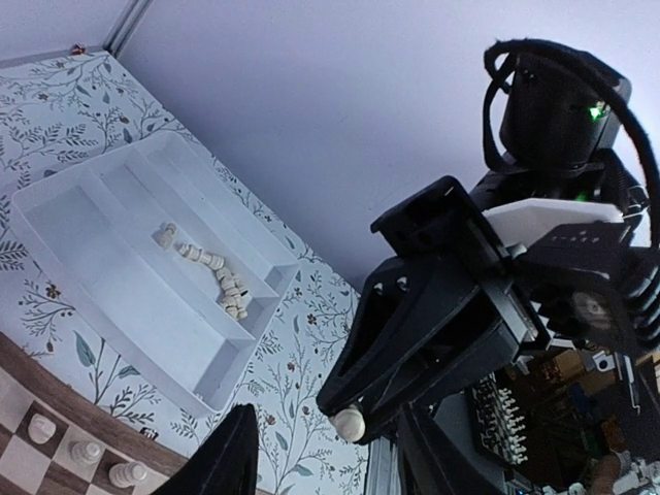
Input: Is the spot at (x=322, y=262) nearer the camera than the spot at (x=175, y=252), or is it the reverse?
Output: the spot at (x=175, y=252)
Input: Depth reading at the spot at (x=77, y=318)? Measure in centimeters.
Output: approximately 24.7 centimetres
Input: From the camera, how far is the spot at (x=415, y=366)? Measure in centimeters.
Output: approximately 14.1 centimetres
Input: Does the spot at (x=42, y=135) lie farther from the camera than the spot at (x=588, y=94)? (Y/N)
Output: Y
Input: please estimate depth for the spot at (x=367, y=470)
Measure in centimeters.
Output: approximately 38.6 centimetres
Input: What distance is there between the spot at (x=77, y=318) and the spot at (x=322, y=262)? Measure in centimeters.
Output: approximately 41.8 centimetres
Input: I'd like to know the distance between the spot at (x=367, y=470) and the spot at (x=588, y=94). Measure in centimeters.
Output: approximately 45.3 centimetres
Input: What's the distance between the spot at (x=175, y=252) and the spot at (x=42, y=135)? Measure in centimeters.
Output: approximately 21.9 centimetres
